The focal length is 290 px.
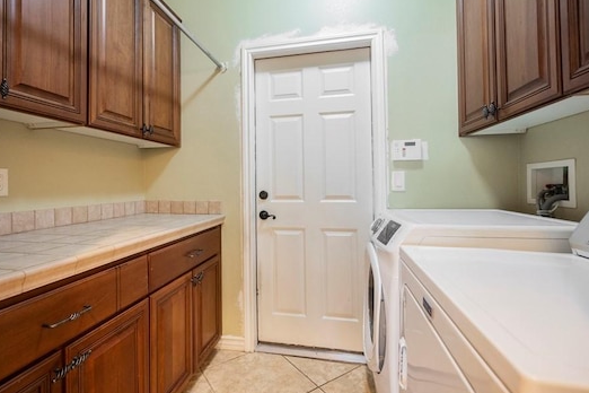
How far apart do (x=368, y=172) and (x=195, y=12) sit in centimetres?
165

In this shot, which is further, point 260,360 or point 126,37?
point 260,360

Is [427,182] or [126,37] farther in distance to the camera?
[427,182]

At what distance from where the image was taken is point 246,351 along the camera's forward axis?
197 cm

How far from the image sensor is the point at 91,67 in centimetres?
121

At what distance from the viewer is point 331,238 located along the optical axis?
196cm

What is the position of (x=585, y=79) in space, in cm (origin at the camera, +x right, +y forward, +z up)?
(86, 91, 35)

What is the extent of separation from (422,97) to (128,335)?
195 centimetres

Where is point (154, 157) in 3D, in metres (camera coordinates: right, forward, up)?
(-1.03, 2.01, 0.29)

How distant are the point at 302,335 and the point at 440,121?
1637mm

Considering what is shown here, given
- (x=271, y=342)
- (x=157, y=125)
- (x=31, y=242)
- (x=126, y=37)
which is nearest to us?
(x=31, y=242)

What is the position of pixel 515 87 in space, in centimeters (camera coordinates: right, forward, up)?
(91, 124, 46)

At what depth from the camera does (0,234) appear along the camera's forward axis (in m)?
1.12

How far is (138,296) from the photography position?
3.72ft

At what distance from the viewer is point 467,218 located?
140cm

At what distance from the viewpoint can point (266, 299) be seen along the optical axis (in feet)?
6.67

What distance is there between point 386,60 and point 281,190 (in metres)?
1.05

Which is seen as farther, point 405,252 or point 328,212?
point 328,212

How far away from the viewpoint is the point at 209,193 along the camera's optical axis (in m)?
1.98

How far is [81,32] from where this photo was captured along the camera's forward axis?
115cm

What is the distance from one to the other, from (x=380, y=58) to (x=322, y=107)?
46 cm

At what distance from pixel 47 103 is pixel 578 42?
183 cm

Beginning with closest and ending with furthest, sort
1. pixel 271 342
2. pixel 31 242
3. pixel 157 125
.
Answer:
pixel 31 242 < pixel 157 125 < pixel 271 342
